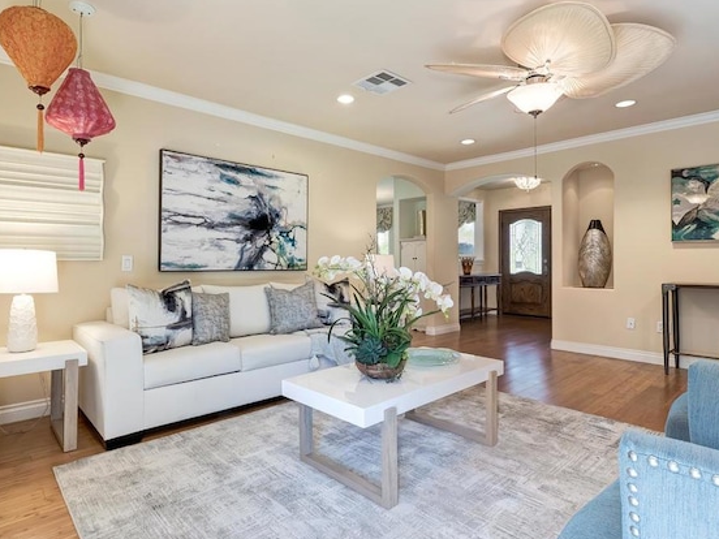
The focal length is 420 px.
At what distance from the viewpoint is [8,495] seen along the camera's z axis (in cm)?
196

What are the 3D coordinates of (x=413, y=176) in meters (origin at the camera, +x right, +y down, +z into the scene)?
(0.76, -1.32, 5.97)

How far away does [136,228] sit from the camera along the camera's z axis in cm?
342

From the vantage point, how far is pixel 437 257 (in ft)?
20.8

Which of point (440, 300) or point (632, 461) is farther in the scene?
point (440, 300)

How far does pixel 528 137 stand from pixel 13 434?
5.51 metres

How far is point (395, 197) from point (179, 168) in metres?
5.28

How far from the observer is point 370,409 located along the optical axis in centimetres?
182

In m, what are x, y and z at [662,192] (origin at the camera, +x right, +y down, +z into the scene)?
(3.22, -0.82, 4.53)

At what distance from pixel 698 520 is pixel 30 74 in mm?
2927

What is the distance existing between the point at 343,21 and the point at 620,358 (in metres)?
4.57

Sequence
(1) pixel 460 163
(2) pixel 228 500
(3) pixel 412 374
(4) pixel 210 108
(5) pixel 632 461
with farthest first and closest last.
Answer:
(1) pixel 460 163 > (4) pixel 210 108 > (3) pixel 412 374 > (2) pixel 228 500 > (5) pixel 632 461

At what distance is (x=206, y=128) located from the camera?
3.83 metres

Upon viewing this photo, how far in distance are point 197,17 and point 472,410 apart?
124 inches

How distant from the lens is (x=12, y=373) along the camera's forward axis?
7.50 ft

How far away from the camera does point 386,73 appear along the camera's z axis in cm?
322

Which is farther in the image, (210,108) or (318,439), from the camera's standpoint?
(210,108)

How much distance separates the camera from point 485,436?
2524 millimetres

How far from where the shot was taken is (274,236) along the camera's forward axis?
169 inches

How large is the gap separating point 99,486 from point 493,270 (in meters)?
7.99

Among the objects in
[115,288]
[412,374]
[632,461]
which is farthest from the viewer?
[115,288]

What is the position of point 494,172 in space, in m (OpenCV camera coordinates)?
(1.88, -1.36, 5.91)

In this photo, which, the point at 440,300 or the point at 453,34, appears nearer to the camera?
the point at 440,300
